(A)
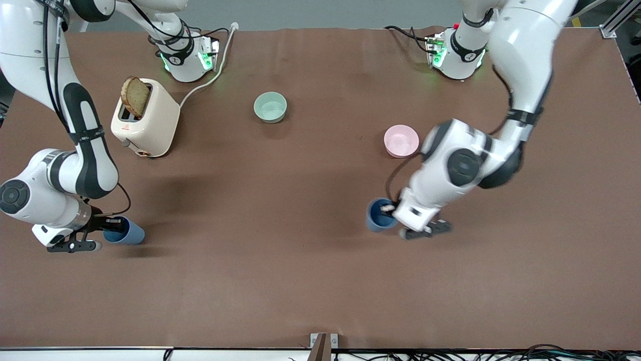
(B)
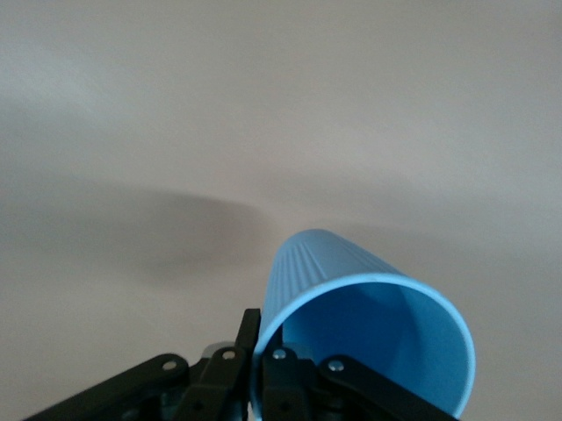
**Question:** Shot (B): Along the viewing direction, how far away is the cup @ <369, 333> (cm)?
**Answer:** 20.4 cm

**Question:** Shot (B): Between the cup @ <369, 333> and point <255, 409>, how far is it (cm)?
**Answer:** 10.9 cm

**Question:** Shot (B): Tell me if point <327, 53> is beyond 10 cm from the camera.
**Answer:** Yes

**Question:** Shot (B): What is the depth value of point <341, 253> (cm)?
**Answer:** 18.9 cm

